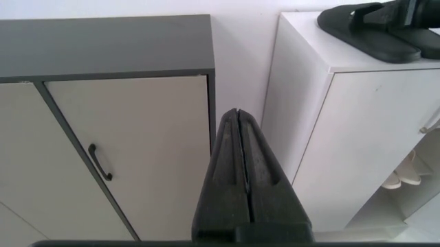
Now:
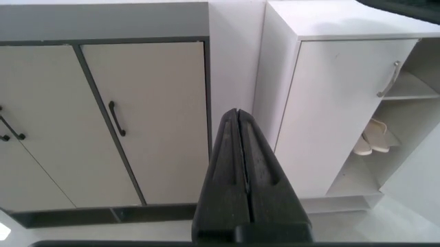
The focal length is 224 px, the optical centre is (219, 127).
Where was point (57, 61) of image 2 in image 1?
[15, 101]
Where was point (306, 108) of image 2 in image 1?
[333, 146]
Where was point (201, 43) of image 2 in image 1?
[204, 77]
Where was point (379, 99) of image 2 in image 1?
[422, 135]
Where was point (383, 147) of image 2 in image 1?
[414, 180]
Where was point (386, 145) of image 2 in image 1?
[417, 177]
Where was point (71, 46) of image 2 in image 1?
[32, 84]
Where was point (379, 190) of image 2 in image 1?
[404, 221]
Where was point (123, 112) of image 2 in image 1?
[107, 155]
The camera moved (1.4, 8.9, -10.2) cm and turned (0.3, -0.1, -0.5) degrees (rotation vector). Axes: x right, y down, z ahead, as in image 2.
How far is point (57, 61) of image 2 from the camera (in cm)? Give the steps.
Match in image 1: (15, 101)
Lens distortion: small
With the camera's turn undone = (15, 101) rotated by (-0.3, 0.1, 0.5) degrees = (16, 100)
Parallax in x = 16 - 57 = -41 px
Pixels from centre = 16 - 219 = -203 px
Depth = (focal length × move right - pixels from centre × move ahead) / parallax = (224 × 1.4 - (-203) × (-10.2)) / (-41) = (313.6 - 2070.6) / (-41) = -1757 / (-41) = 42.9 cm
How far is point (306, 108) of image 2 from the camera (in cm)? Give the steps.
Match in image 1: (333, 146)
Lens distortion: small
With the camera's turn undone = (333, 146) rotated by (-0.3, 0.1, 0.5) degrees = (333, 148)
Parallax in y = 148 - 108 = 40 px
Pixels from centre = 148 - 127 = 21 px
Depth = (focal length × move down - pixels from centre × move ahead) / parallax = (224 × 8.9 - 21 × (-10.2)) / 40 = (1993.6 - (-214.2)) / 40 = 2207.8 / 40 = 55.2 cm
